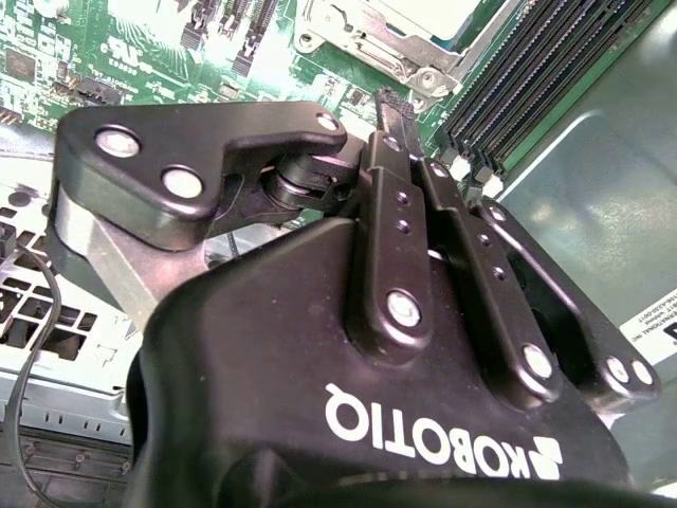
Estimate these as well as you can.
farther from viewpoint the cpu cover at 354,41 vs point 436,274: The cpu cover at 354,41
